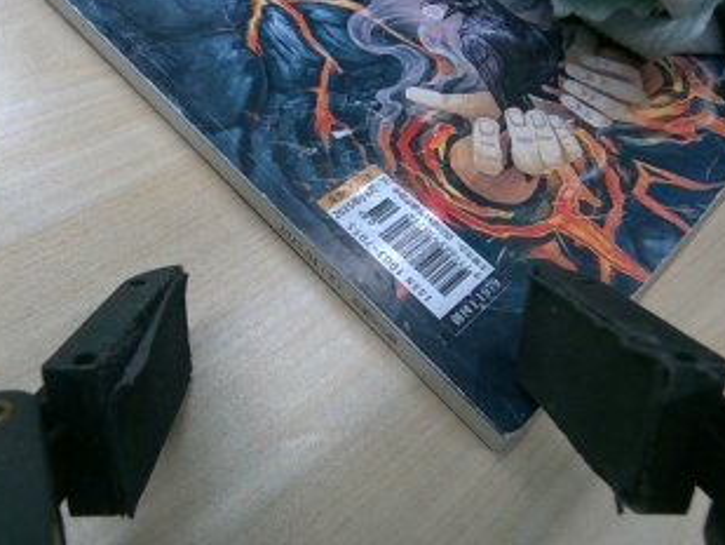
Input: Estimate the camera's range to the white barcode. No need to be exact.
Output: About 12 cm.
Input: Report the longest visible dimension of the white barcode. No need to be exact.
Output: About 4 cm.
